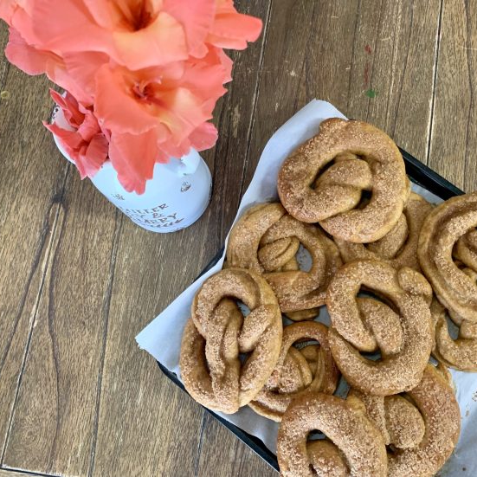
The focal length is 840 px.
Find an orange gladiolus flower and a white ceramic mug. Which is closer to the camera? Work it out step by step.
Orange gladiolus flower: at (80, 135), depth ≈ 55.8 cm
White ceramic mug: at (160, 194), depth ≈ 65.0 cm
Depths: 55.8 < 65.0
Answer: orange gladiolus flower
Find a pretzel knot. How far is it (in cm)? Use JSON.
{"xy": [229, 339], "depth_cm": 66.5}
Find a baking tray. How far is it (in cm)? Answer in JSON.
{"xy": [444, 193], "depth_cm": 72.7}
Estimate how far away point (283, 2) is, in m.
0.801
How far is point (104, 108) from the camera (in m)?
0.495
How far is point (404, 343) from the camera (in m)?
0.662
